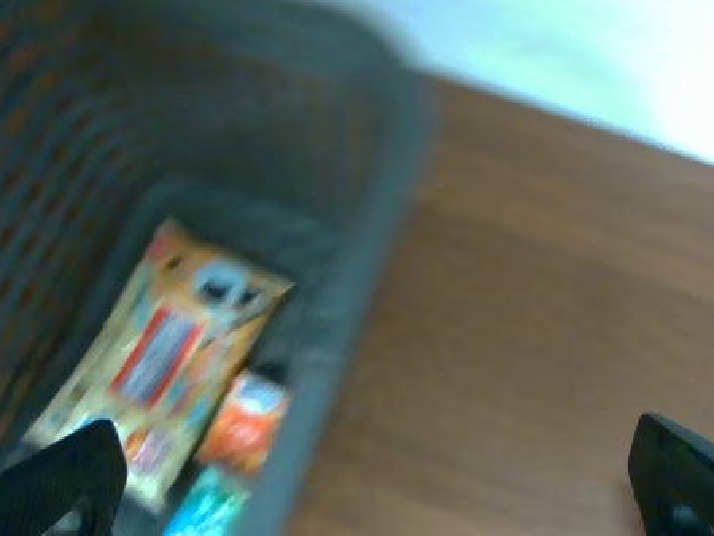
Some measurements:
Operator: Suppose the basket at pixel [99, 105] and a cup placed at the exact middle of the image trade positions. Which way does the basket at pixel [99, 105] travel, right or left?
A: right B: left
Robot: A
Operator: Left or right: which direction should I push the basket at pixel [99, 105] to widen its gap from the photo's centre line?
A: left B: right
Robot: A
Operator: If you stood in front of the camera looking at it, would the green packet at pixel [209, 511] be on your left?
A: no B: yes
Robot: A
